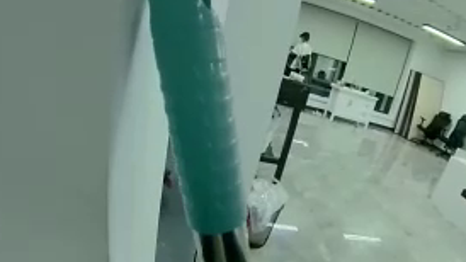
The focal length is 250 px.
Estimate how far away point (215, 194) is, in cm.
9.1
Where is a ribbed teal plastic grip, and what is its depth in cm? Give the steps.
Location: (187, 33)
Endpoints: (164, 92), (229, 80)
Size in pixels = √((229 - 164)² + (92 - 80)²) = 66 px
Physical size ≈ 2.0 cm
Depth = focal length × physical size / size in pixels = 250 × 2.0 / 66 = 7.6 cm
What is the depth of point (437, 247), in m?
1.653
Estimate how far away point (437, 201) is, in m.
2.316
